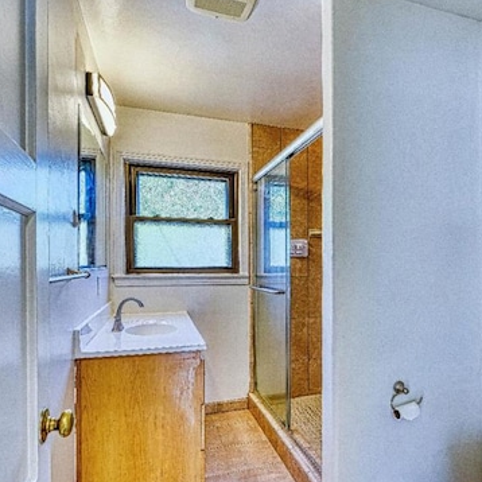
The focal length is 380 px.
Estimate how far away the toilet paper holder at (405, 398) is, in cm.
156.6
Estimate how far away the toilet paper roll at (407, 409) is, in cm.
151.6
